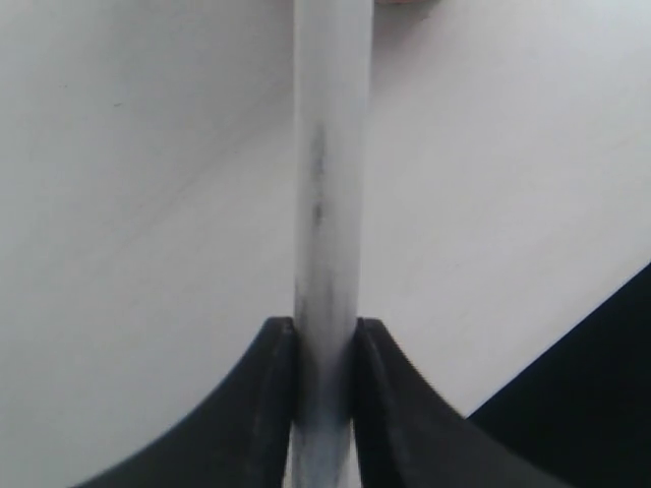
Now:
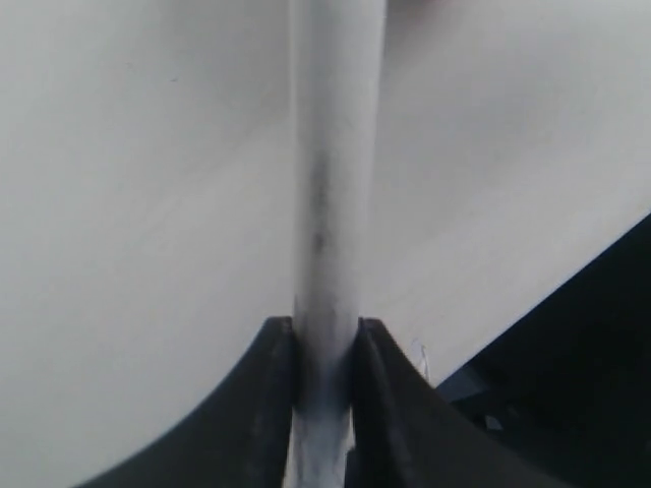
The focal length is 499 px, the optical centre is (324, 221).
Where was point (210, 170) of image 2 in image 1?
[153, 210]
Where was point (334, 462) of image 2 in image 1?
moved
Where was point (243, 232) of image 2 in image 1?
[190, 284]
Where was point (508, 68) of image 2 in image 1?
[490, 111]
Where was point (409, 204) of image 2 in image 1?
[381, 256]
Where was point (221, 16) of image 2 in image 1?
[173, 37]
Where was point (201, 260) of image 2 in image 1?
[138, 316]
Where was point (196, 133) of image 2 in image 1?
[139, 168]
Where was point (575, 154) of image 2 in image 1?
[560, 206]
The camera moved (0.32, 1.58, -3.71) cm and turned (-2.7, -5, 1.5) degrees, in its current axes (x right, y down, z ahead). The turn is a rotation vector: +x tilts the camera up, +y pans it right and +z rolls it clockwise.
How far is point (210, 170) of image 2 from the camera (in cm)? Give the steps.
Same point in image 1: (153, 210)
Lens distortion: small
With the camera's turn undone = (153, 210) rotated by (2.7, 5, -1.5) degrees = (200, 191)
Shift in y = 191 - 170 = 21 px
Pixels from centre = 191 - 221 = -30 px
Depth = (focal length * move down - pixels from centre * move ahead) / shift = (499 * 1.58 - (-30) * (-3.71)) / 21 = (788.42 - 111.3) / 21 = 677.12 / 21 = 32.2 cm
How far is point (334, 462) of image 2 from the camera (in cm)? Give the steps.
Same point in image 1: it moved, so can't triangulate
Depth ~ 11.1 cm
